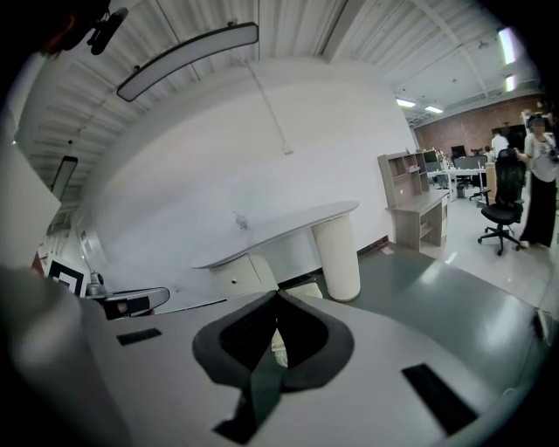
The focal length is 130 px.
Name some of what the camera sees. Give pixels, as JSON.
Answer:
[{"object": "stool", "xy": [303, 291]}]

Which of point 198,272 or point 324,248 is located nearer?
point 324,248

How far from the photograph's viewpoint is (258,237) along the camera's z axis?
758 mm

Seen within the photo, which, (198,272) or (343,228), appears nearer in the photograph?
(343,228)

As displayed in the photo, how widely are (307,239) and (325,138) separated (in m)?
1.00

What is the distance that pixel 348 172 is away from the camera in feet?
3.82

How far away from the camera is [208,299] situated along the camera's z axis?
1.25 metres

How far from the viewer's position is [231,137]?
1013 mm

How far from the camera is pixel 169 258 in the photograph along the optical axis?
113.1 cm

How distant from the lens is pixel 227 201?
1104mm

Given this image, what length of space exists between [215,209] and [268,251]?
622 millimetres

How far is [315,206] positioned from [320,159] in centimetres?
44.6

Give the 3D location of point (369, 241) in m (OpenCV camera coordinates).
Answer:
(1.033, 0.189, 1.333)

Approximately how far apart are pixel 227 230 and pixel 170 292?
1109mm

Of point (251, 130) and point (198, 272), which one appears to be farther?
point (198, 272)

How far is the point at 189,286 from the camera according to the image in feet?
3.95

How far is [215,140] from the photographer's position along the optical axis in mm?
1003

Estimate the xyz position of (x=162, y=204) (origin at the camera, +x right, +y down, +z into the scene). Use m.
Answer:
(-1.158, -0.199, 1.038)
